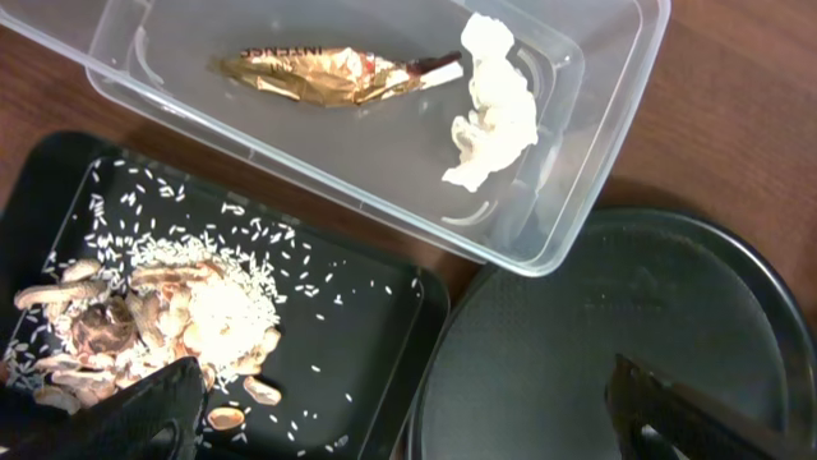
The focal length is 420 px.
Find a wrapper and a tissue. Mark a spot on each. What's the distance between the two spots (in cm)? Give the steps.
Wrapper: pixel (321, 74), depth ≈ 27.8 cm
Tissue: pixel (492, 107), depth ≈ 27.4 cm
Offset across the image ≈ 11.7 cm
Depth offset = 27.8 - 27.4 = 0.4 cm
Distance = √(offset across the image² + depth offset²) = √(11.7² + 0.4²) = 11.7 cm
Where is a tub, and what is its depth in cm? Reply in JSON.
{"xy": [587, 192], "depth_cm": 22.7}
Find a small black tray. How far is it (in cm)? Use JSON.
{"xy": [384, 294], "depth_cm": 31.3}
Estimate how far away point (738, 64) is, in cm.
36.5
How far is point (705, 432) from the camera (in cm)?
6.5
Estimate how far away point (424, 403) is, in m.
0.316
